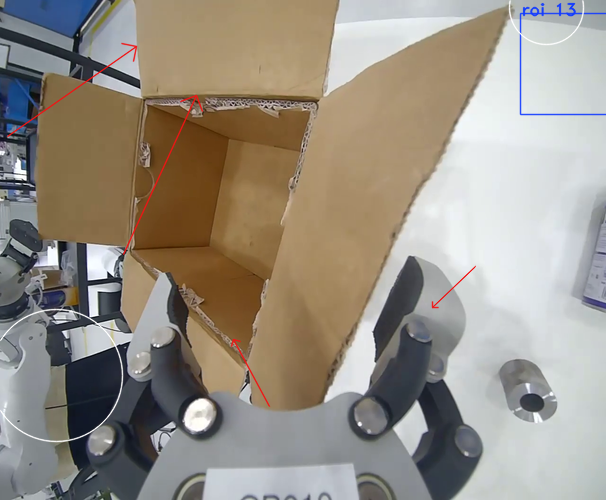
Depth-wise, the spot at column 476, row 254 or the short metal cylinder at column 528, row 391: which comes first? the short metal cylinder at column 528, row 391
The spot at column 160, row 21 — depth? 23.4 cm
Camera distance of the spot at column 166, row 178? 36.2 cm
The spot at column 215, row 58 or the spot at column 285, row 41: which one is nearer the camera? the spot at column 285, row 41
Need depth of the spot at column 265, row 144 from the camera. 36.3 cm
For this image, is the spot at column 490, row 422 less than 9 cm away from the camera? no
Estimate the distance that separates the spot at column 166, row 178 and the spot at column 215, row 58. 22.0 cm
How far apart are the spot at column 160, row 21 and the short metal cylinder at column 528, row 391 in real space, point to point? 51.7 cm
